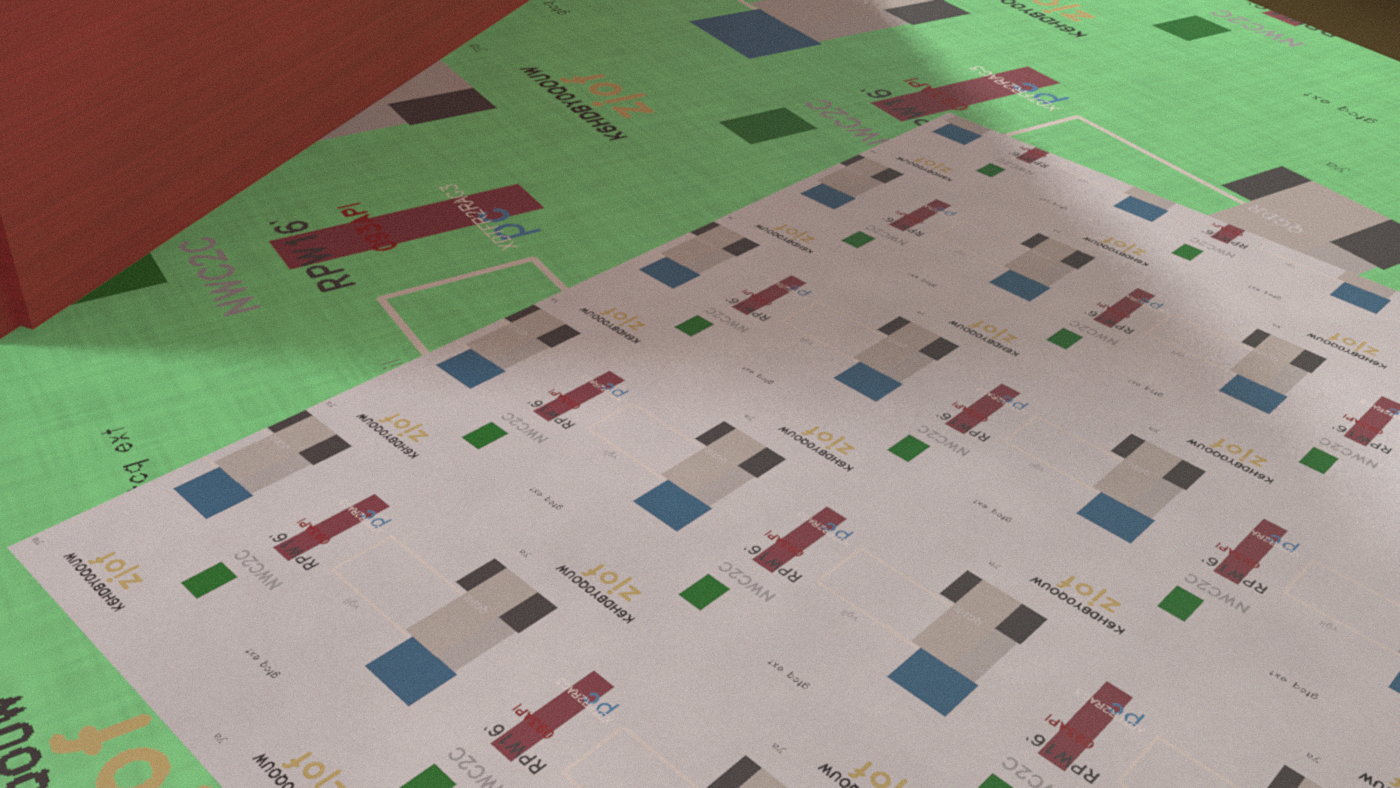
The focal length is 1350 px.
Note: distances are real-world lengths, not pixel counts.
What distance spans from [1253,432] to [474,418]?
16.9 cm

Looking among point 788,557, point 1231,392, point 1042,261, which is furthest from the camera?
point 1042,261

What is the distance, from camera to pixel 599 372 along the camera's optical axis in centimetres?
30.0

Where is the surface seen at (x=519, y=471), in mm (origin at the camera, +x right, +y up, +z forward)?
(-36, -16, 270)

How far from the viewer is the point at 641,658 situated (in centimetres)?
23.2

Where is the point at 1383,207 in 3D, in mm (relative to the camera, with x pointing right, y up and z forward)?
(198, 54, 389)

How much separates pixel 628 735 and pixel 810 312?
0.447ft

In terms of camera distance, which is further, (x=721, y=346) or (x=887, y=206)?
(x=887, y=206)

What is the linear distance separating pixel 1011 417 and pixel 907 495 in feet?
0.127

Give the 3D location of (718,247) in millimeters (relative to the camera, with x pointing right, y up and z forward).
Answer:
(5, 38, 348)

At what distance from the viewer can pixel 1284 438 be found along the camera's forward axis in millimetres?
294

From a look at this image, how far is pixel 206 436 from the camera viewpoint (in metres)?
0.274

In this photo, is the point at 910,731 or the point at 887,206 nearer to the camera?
the point at 910,731

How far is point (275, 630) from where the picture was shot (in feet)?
0.761

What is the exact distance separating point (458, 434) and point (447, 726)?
77mm

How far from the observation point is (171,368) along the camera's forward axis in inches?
11.51

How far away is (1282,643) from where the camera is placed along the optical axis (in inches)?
9.58

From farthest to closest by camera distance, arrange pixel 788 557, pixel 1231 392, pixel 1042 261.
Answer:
pixel 1042 261 > pixel 1231 392 > pixel 788 557

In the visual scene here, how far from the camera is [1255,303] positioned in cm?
34.1

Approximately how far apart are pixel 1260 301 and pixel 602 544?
190 millimetres

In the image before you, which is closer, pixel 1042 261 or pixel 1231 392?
pixel 1231 392

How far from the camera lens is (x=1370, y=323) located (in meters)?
0.336

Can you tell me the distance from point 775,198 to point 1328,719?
7.84 inches
